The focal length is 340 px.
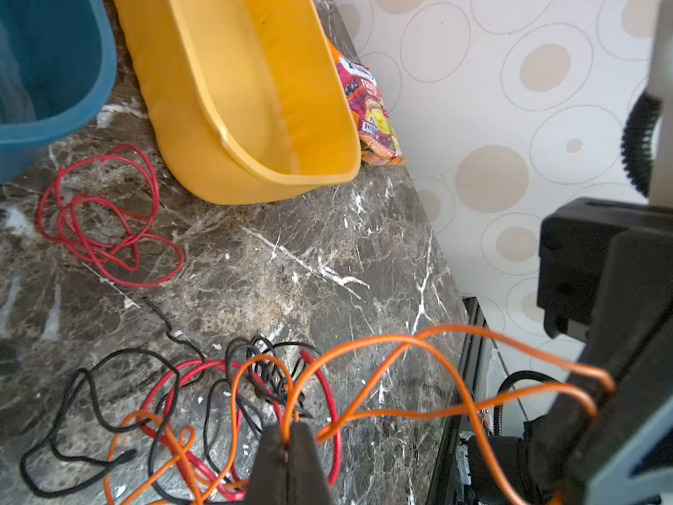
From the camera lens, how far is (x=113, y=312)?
157 mm

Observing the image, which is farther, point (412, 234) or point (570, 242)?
point (412, 234)

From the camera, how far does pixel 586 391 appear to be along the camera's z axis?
0.099 m

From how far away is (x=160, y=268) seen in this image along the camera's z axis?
18.4 cm

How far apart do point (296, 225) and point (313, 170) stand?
0.047 metres

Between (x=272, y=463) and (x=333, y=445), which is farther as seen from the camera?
(x=333, y=445)

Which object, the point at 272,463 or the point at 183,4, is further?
the point at 183,4

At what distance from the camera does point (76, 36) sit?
0.124 metres

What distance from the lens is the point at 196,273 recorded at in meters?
0.202

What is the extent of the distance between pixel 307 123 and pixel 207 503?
0.875ft

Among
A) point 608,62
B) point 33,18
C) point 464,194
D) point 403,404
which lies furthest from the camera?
point 464,194

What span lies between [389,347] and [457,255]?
1.156ft

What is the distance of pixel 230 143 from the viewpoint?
163 mm

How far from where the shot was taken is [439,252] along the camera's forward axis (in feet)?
1.946

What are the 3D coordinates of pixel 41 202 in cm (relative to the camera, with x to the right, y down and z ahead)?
(-13.7, -2.2, 14.0)

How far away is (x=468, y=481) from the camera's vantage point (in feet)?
1.292

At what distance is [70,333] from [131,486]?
71 millimetres

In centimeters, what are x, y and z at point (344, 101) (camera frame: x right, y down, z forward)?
(0.5, -11.8, 28.8)

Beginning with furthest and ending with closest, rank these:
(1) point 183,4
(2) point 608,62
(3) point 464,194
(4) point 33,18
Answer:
(3) point 464,194, (2) point 608,62, (1) point 183,4, (4) point 33,18

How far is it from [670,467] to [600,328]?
0.119 ft

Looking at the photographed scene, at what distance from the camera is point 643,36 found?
48.6cm

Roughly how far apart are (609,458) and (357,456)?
22.5 centimetres

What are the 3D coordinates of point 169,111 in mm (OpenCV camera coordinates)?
(-93, -74, 178)
